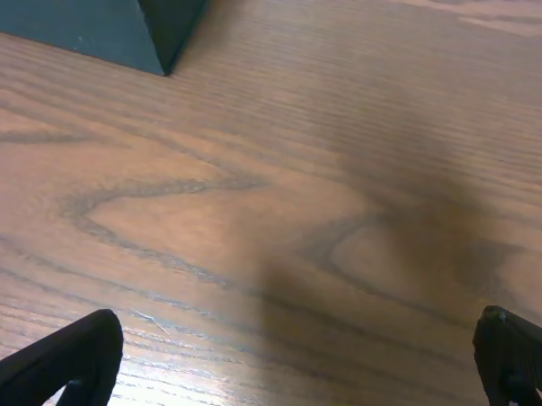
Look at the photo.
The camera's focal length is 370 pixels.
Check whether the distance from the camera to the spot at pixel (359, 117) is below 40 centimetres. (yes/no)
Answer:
Yes
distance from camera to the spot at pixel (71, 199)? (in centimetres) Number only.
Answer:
21.7
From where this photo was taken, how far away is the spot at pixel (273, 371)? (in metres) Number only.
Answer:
0.184
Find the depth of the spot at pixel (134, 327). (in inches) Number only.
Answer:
7.5
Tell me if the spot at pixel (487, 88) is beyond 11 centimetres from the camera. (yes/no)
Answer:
Yes
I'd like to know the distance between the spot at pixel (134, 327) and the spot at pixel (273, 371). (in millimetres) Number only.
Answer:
74
